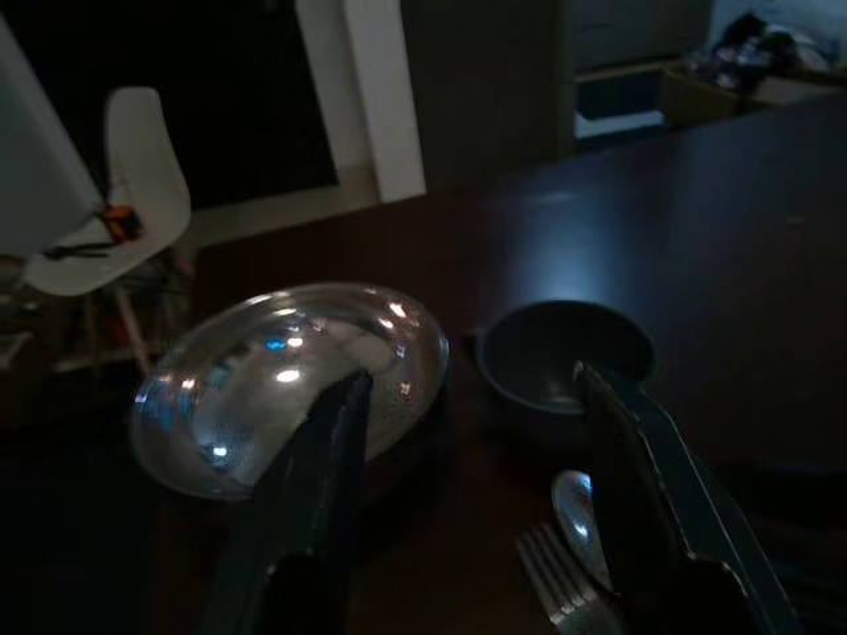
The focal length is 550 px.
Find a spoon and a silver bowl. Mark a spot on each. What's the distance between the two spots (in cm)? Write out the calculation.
Spoon: at (572, 486), depth ≈ 28.4 cm
Silver bowl: at (230, 393), depth ≈ 33.4 cm
Difference in the image plane ≈ 20.1 cm
Depth difference = 33.4 - 28.4 = 5.0 cm
Distance = √(difference in the image plane² + depth difference²) = √(20.1² + 5.0²) = 20.7 cm
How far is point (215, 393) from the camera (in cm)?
33.0
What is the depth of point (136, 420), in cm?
29.1
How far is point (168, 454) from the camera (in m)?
0.28
